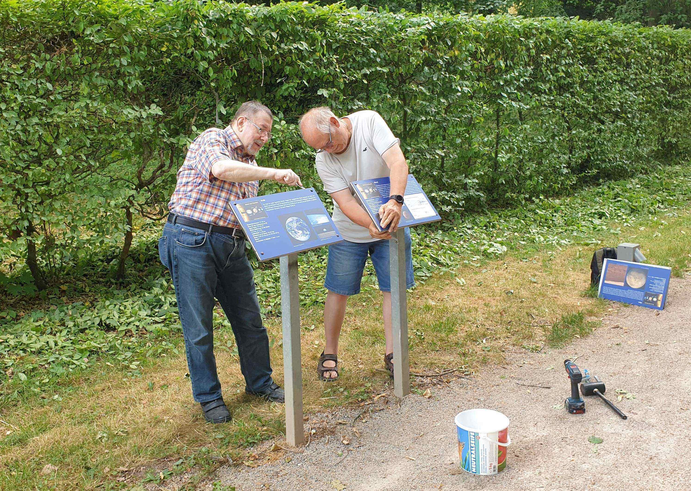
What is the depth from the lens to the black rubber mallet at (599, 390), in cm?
365.6
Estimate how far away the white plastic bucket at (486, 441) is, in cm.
294.1
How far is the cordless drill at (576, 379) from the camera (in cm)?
350.0
